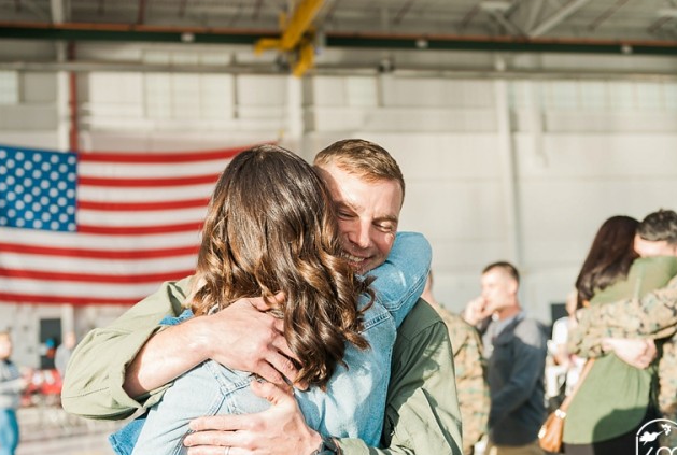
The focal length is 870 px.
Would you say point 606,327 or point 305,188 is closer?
point 305,188

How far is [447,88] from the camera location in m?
15.4

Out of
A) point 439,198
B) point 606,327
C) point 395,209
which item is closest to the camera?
point 395,209

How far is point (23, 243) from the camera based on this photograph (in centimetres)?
1159

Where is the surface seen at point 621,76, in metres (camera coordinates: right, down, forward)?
(4.62, -2.46, 14.12)

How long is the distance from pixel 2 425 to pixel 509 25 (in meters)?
11.3

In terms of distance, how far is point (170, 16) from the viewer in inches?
581

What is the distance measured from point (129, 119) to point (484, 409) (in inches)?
446

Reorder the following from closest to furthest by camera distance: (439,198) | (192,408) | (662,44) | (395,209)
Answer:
(192,408) → (395,209) → (662,44) → (439,198)

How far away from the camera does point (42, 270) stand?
38.2ft

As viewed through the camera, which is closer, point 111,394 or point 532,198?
point 111,394

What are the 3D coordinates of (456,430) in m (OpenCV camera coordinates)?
(0.21, 0.37, 1.56)

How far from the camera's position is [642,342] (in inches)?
134

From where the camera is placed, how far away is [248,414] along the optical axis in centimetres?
141

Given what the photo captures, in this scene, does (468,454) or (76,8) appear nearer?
(468,454)

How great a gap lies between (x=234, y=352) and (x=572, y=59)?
15881mm

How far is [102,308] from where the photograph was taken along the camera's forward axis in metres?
14.7

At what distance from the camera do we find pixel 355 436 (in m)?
1.50

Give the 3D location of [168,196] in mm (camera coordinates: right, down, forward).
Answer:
(-2309, -424, 11835)

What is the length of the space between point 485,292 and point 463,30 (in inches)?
461

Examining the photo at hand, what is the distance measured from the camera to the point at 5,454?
7123mm

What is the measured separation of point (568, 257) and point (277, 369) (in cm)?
1493

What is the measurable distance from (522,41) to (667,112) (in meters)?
4.86
